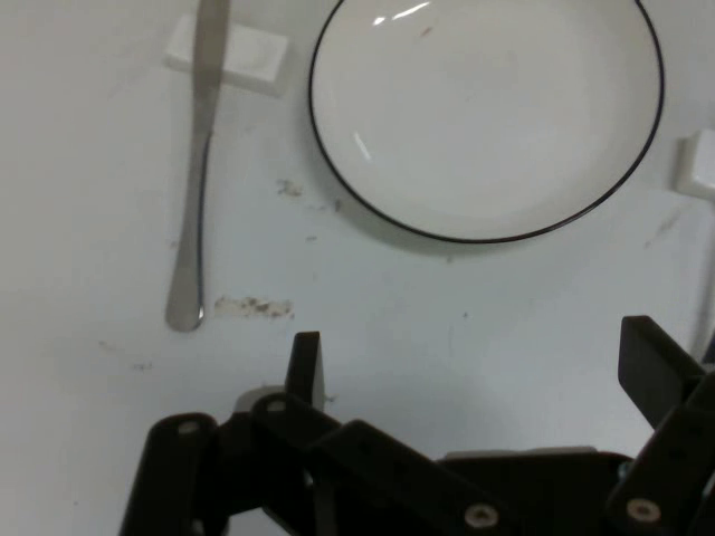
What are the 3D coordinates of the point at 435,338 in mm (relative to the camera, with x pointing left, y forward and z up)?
(-41, 358, -38)

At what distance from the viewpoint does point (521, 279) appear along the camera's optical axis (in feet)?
1.179

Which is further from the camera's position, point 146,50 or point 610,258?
point 146,50

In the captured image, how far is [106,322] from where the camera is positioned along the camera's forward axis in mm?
386

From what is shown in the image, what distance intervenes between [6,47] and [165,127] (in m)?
0.131

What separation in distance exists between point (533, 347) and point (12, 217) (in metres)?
0.314

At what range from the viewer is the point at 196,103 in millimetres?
411

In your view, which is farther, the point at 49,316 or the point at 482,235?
the point at 49,316

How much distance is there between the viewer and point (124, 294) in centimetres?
38.9

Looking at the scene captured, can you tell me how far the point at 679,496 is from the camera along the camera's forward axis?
0.311 feet

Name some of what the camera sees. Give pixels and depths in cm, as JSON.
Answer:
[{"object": "metal knife", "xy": [199, 168], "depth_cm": 40.2}]

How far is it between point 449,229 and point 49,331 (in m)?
0.234

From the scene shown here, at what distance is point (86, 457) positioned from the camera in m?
0.368

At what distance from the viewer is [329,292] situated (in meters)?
0.372

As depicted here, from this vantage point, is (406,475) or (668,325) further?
(668,325)

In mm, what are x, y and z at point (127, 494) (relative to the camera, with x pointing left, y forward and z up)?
(122, 360, -120)

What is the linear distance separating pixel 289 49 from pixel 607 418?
0.892ft

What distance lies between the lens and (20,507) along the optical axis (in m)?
0.366
